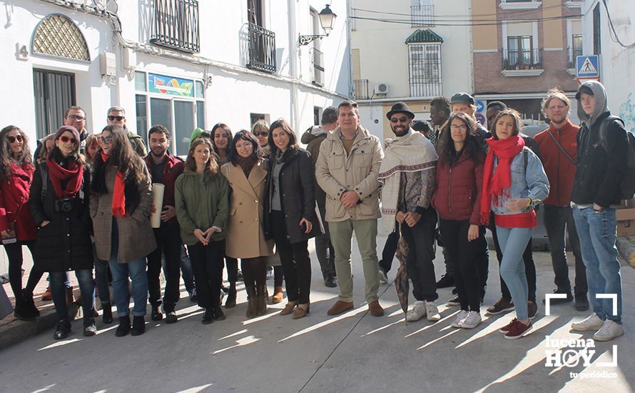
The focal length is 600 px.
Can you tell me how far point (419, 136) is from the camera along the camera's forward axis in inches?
214

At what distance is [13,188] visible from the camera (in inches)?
222

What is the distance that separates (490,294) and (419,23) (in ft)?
87.1

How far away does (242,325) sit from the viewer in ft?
18.5

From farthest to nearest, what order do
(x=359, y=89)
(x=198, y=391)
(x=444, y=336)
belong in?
1. (x=359, y=89)
2. (x=444, y=336)
3. (x=198, y=391)

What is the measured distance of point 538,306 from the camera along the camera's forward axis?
5652 millimetres

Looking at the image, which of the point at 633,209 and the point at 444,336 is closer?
the point at 444,336

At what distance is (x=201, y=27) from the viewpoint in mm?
12766

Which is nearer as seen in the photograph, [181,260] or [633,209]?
[181,260]

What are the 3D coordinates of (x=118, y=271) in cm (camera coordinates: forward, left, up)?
(547, 182, -69)

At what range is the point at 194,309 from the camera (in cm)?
625

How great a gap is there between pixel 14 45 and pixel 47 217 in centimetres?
399

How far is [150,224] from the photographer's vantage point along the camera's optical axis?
5.61 meters

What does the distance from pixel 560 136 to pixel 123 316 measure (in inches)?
172

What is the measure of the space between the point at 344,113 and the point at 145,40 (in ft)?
21.9

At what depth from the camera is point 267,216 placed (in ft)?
19.2

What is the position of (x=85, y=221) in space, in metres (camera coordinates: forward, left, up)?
(5.48, 2.12, -0.23)

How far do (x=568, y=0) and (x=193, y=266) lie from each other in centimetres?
2913

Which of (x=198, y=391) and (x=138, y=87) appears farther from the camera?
(x=138, y=87)

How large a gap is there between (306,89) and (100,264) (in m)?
13.5

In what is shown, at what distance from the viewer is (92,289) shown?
5559mm

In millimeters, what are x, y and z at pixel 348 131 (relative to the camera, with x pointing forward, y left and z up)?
(5715, -297, 618)

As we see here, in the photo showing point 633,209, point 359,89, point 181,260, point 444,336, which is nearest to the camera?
point 444,336
